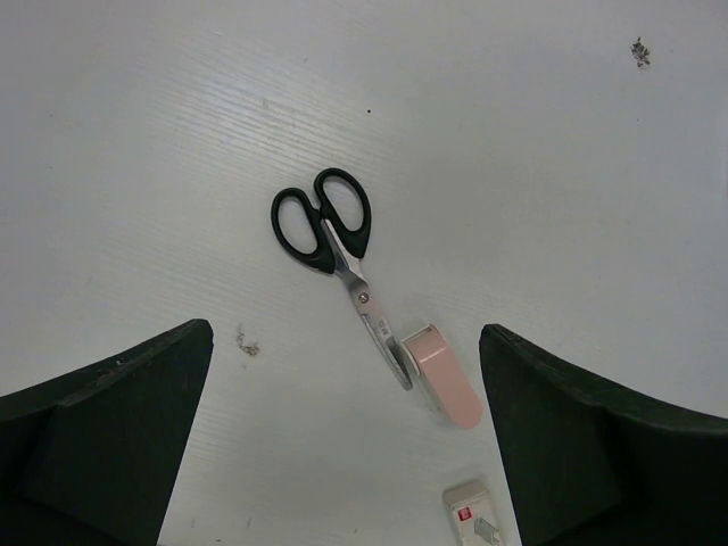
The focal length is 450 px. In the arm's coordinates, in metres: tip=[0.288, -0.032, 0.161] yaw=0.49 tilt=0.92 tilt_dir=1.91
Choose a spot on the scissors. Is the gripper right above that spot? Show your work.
Scissors: pixel (337, 255)
Where the gripper would land: (310, 310)
Error right in the picture ≈ 0.018 m
Error up in the picture ≈ 0.036 m
Picture right, in the arm's axes = (cos(yaw), sin(yaw)) = (cos(0.49), sin(0.49)) = (0.882, 0.471)
Picture up, in the arm's axes = (-sin(yaw), cos(yaw)) = (-0.471, 0.882)
Move = error right × picture right + error up × picture up = 0.018 × (0.882, 0.471) + 0.036 × (-0.471, 0.882) = (-0.001, 0.040) m
Target = tip + move = (0.288, -0.032) + (-0.001, 0.040) = (0.287, 0.008) m
Distance to move = √((-0.001)² + 0.040²) = 0.040 m
Lined up (within 0.02 m)? 0.040 ≥ 0.02, so no
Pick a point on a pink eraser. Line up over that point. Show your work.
Pink eraser: pixel (436, 361)
Where the gripper would land: (310, 310)
Error right in the picture ≈ 0.076 m
Error up in the picture ≈ -0.032 m
Picture right, in the arm's axes = (cos(yaw), sin(yaw)) = (cos(0.49), sin(0.49)) = (0.882, 0.471)
Picture up, in the arm's axes = (-sin(yaw), cos(yaw)) = (-0.471, 0.882)
Move = error right × picture right + error up × picture up = 0.076 × (0.882, 0.471) + (-0.032) × (-0.471, 0.882) = (0.082, 0.008) m
Target = tip + move = (0.288, -0.032) + (0.082, 0.008) = (0.370, -0.024) m
Distance to move = √(0.082² + 0.008²) = 0.082 m
Already lined up (within 0.02 m)? 0.082 ≥ 0.02, so no
